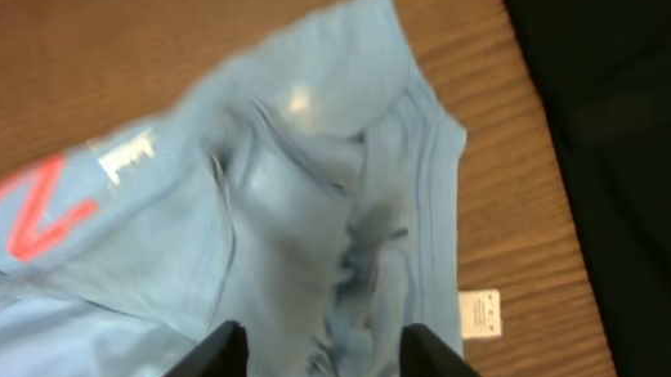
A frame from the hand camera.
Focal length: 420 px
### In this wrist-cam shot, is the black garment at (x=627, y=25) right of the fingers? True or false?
True.

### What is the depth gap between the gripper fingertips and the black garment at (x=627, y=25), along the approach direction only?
Around 171 millimetres forward.

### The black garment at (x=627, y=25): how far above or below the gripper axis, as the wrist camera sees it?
About 61 millimetres up.

